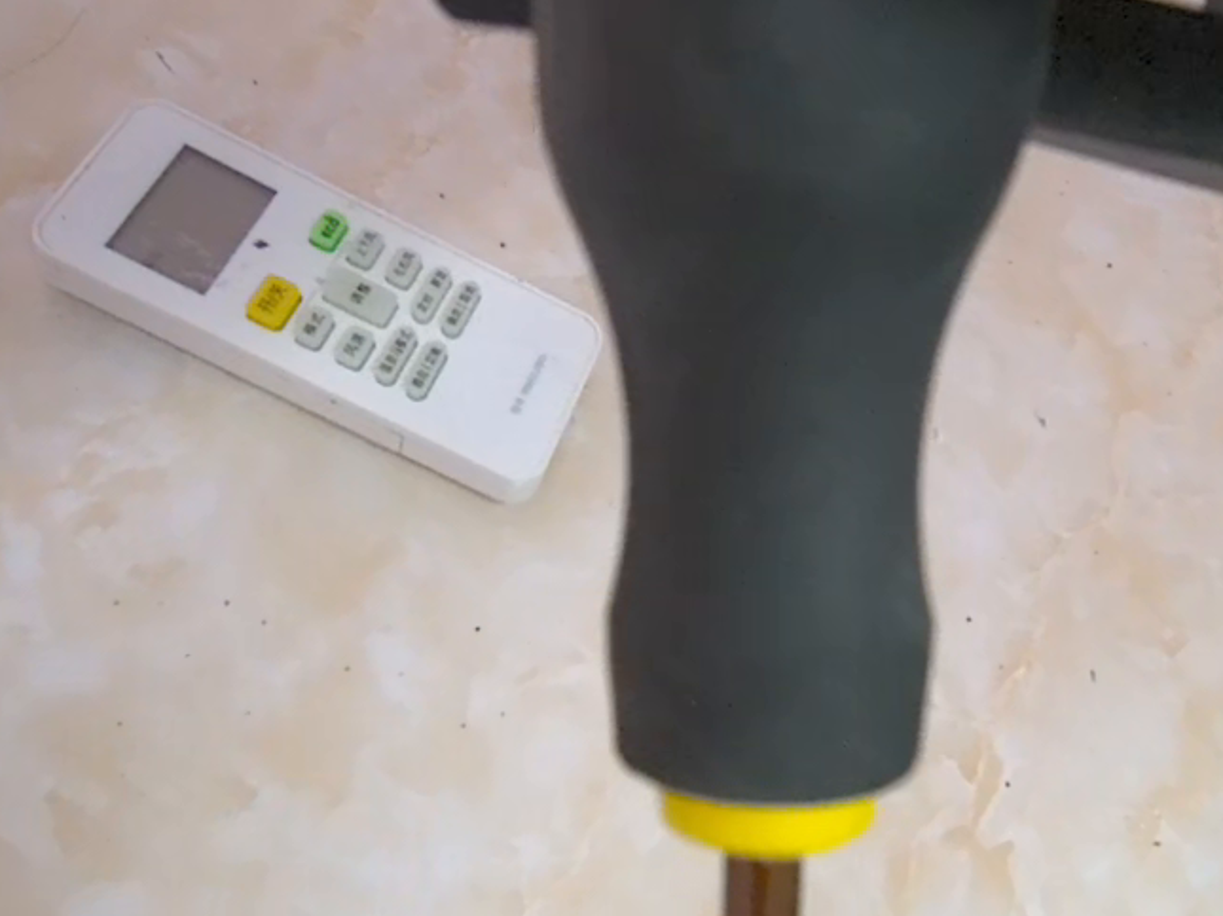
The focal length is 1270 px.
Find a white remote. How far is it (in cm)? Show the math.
Location: (190, 236)
Edge pixels: (72, 175), (568, 418)
Size in the image = √((568 - 72)² + (418 - 175)²) = 552 px
True size ≈ 13.0 cm
Distance from the camera = focal length × true size / size in the image = 1270 × 13.0 / 552 = 29.9 cm
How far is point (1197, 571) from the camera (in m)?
0.39
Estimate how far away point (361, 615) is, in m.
0.30
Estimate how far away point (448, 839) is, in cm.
28.6
